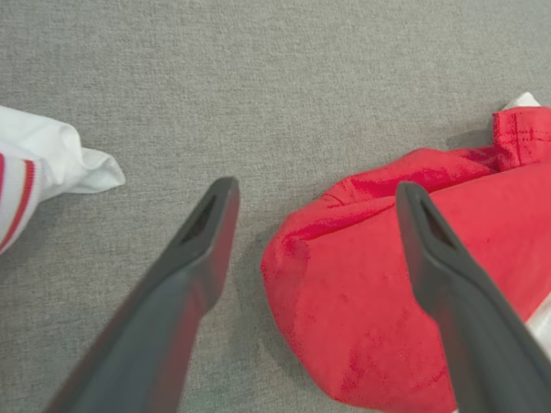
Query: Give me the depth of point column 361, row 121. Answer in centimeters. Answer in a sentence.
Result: From the lens, point column 361, row 121 is about 23.5 centimeters away.
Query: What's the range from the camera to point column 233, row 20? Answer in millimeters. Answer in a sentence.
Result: The distance from the camera to point column 233, row 20 is 227 millimeters.
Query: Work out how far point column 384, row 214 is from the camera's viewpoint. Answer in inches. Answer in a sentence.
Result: Point column 384, row 214 appears at a camera distance of 6.6 inches.
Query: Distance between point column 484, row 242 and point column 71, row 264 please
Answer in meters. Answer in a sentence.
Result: The estimated distance from point column 71, row 264 to point column 484, row 242 is 0.187 meters.
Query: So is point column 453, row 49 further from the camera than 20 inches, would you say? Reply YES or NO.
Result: NO
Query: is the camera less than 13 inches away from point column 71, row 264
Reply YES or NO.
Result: YES
